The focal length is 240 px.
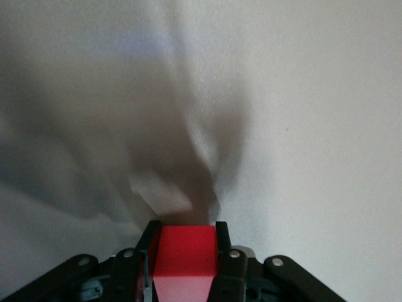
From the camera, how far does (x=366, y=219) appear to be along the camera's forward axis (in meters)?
0.18

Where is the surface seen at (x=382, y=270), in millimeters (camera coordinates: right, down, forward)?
(165, 107, 222)

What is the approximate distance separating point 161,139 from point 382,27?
4.82 inches

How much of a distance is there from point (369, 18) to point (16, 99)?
0.554ft

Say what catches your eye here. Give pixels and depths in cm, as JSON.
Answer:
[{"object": "red cube", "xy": [184, 253], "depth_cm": 13.3}]

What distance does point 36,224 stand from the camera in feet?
0.47

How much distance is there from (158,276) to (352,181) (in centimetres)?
13.8

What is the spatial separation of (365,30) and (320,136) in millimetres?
57

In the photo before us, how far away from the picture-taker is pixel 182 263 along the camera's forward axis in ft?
0.42

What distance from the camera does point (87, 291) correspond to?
10.4 centimetres

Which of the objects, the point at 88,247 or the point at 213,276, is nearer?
the point at 213,276

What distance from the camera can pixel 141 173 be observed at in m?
0.14

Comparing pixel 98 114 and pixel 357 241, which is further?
pixel 357 241

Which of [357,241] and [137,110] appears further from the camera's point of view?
[357,241]

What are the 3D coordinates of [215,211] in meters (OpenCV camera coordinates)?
(0.008, 0.038, 0.160)

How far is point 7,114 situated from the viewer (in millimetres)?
112

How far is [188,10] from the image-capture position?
0.338 feet

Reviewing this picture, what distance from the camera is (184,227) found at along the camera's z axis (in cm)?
14.7
